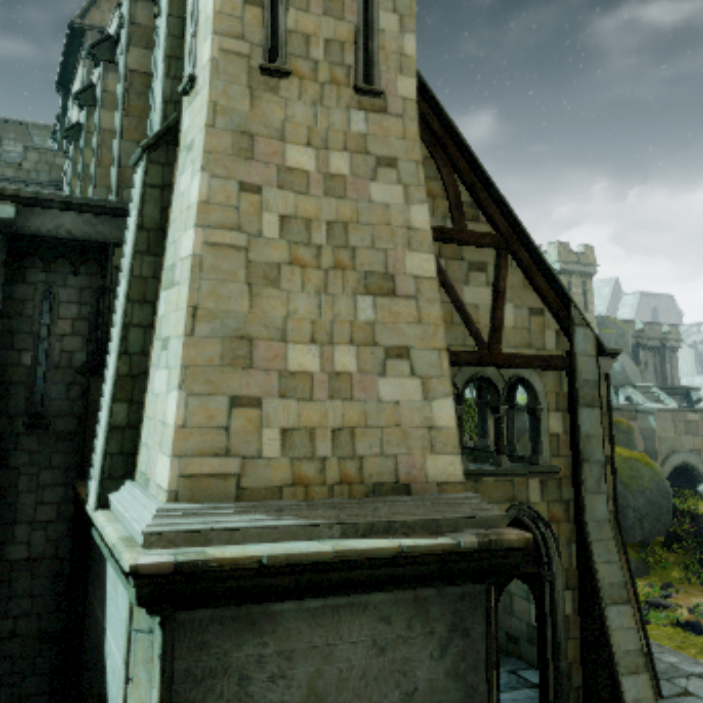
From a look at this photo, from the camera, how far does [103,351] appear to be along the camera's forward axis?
38.4 feet

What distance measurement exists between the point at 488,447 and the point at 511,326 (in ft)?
14.5

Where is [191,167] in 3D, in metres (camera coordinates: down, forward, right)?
(-2.64, 8.86, -2.27)

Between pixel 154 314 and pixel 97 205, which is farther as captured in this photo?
pixel 97 205

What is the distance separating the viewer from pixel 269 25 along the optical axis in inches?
359

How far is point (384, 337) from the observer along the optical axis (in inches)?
379

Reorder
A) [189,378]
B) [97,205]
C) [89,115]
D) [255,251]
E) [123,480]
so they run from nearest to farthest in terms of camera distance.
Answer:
[189,378] → [255,251] → [123,480] → [97,205] → [89,115]

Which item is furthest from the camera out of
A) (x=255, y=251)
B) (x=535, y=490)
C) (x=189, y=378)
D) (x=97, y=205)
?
(x=535, y=490)

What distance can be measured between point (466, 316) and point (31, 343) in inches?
327

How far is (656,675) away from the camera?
15178mm

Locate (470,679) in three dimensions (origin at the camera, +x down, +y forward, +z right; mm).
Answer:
(4058, 9436, 1401)

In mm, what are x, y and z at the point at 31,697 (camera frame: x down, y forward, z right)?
(5652, 11086, -5320)

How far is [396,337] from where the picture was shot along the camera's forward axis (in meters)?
9.73

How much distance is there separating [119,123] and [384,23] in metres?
5.46

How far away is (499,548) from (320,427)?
8.99ft

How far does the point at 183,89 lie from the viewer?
9.46m

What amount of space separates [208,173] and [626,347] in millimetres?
54275

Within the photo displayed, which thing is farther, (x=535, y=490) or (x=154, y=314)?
(x=535, y=490)

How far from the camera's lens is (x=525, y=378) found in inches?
558

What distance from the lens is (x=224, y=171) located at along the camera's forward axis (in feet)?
28.3

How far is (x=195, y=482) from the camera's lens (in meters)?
8.07

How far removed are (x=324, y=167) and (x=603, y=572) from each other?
32.0 feet
